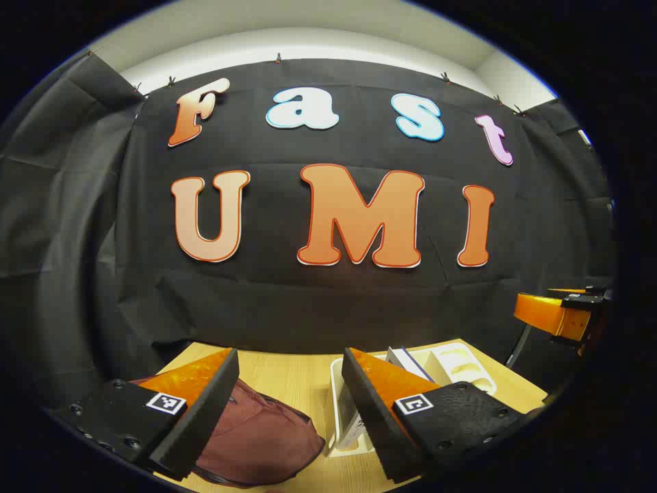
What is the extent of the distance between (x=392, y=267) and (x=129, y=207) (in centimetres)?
99.1

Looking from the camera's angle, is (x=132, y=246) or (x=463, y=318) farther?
(x=463, y=318)

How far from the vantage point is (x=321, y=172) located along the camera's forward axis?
0.63m

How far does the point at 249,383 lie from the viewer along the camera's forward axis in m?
0.52

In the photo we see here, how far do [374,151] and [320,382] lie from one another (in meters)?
0.84

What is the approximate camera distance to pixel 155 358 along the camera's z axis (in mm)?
518

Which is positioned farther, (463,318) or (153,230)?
(463,318)

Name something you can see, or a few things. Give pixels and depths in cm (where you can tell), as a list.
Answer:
- white bookshelf (462, 366)
- table (290, 383): 54.3 cm
- maroon schoolbag (263, 439)

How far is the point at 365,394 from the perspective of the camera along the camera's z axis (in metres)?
0.09

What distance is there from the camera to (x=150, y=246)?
0.62 m

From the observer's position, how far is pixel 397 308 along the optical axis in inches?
27.95

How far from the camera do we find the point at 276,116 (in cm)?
62.8

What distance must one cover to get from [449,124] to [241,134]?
799mm

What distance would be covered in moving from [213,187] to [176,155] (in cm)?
24.9

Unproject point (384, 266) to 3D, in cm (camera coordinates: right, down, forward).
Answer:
(18.0, 7.1, 67.6)

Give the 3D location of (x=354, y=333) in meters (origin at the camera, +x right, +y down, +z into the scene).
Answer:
(0.102, 0.340, 0.706)

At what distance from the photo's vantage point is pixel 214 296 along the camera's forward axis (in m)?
0.66
